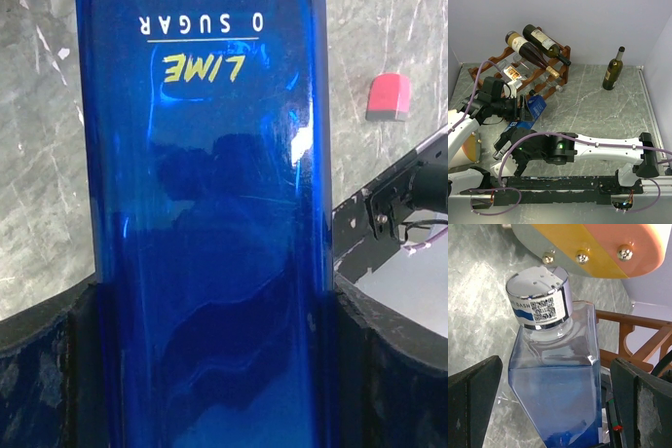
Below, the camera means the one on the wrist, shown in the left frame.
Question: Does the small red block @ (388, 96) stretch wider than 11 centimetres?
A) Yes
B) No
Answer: B

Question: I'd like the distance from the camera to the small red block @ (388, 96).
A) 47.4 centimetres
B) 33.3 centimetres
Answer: A

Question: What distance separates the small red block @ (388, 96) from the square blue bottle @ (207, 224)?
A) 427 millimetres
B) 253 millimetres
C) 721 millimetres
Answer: A

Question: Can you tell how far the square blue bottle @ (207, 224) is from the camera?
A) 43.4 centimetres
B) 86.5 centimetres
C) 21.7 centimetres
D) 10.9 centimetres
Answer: D

